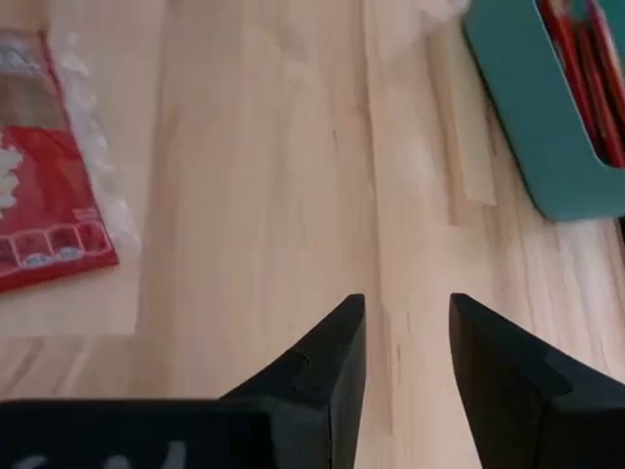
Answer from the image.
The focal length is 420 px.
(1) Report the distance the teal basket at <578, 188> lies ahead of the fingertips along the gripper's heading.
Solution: Approx. 26 centimetres.
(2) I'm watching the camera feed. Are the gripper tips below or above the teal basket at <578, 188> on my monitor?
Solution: In the shot, the gripper tips are below the teal basket at <578, 188>.
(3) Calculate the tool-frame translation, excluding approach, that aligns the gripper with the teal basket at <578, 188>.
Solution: It's 17 centimetres right and 3 centimetres down.
